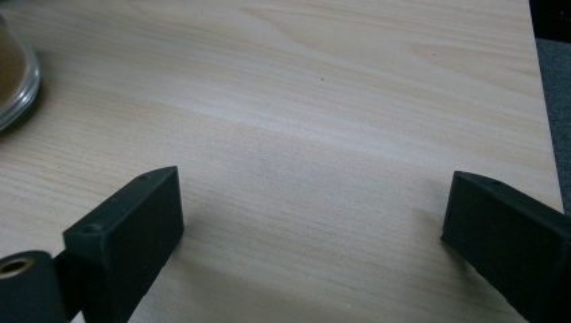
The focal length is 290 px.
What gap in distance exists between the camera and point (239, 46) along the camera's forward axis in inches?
3.32

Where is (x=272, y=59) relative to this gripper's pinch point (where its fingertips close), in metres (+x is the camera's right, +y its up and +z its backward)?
(-0.012, 0.035, 0.031)

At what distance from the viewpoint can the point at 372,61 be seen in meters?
0.081

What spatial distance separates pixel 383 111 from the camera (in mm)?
73

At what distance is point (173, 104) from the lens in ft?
0.242

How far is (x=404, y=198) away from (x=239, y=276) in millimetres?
37

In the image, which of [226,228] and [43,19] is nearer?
[226,228]

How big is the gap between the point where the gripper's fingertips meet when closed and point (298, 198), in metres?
0.051

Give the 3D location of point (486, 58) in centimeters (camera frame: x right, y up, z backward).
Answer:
(5.7, 2.9, -8.2)

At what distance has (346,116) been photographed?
7.2 cm

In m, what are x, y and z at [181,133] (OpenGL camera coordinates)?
(-0.025, 0.007, -0.069)

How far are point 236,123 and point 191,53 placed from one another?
29 millimetres

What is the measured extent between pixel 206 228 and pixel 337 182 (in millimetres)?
29

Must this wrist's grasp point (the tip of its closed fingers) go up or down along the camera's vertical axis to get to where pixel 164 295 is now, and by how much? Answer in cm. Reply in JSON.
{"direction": "down", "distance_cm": 1.8}

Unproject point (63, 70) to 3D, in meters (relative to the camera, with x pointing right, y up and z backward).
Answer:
(-0.061, 0.025, -0.080)

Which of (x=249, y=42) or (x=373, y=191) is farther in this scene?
(x=249, y=42)

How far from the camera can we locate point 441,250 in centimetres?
5.6

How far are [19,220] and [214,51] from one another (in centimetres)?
6.0

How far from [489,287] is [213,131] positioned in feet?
0.211

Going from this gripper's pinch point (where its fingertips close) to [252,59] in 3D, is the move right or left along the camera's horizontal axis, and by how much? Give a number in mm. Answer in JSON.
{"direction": "left", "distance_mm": 18}

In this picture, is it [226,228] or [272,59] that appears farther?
[272,59]

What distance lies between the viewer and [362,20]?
0.090m

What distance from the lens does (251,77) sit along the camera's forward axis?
0.257ft

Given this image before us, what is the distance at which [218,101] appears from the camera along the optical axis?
0.244 feet
